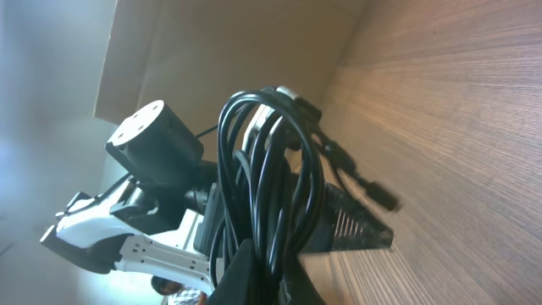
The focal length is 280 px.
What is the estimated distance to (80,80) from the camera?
190.2 centimetres

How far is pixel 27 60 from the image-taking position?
1833 millimetres

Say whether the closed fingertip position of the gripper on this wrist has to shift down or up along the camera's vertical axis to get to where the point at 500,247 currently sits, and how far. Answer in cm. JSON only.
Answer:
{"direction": "down", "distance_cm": 5.1}

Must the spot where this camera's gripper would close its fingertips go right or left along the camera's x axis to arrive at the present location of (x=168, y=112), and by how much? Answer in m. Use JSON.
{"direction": "left", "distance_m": 0.086}

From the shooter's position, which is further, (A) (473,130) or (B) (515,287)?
(A) (473,130)

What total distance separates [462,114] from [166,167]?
0.353m

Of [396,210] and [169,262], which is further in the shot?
[169,262]

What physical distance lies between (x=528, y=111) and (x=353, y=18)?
724 mm

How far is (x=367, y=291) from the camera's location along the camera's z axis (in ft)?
1.259

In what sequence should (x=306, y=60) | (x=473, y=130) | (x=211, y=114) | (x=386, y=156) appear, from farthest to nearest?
(x=211, y=114)
(x=306, y=60)
(x=386, y=156)
(x=473, y=130)

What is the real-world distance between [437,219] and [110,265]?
0.490 metres

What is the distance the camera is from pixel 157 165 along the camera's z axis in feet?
0.795

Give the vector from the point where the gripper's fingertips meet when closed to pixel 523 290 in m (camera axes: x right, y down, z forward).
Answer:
(0.205, 0.076, 0.124)

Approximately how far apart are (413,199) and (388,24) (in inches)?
18.36

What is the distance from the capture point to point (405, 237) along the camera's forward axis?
0.355 m

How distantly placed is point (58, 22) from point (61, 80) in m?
0.380

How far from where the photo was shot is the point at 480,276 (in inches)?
9.89

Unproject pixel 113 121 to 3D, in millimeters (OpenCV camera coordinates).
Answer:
(-568, -112, 1000)

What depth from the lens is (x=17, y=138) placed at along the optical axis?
2.110 m

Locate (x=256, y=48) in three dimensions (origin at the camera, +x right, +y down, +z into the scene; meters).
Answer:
(-0.040, -0.344, 0.913)

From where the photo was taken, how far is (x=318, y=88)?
0.946 m

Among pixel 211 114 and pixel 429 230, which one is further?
pixel 211 114

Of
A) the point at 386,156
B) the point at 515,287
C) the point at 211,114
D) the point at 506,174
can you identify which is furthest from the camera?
the point at 211,114

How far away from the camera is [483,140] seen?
30.1cm

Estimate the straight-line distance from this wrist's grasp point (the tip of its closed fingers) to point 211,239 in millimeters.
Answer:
82

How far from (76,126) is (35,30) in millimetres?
675

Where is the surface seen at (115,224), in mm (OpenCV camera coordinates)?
(-198, 95, 354)
